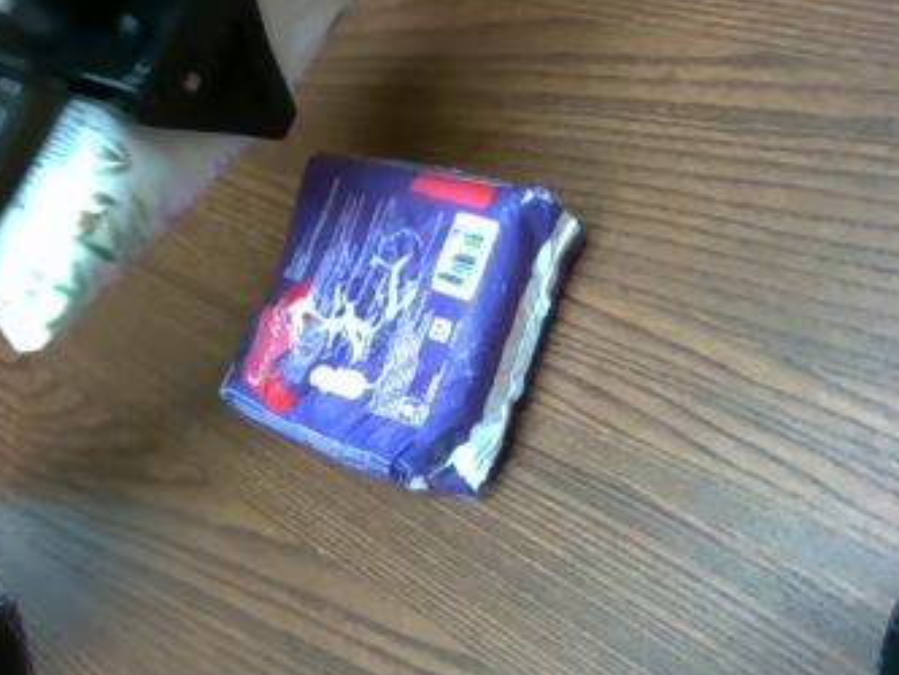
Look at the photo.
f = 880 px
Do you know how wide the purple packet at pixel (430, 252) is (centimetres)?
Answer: 12.0 cm.
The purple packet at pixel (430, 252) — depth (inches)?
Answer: 14.0 in.
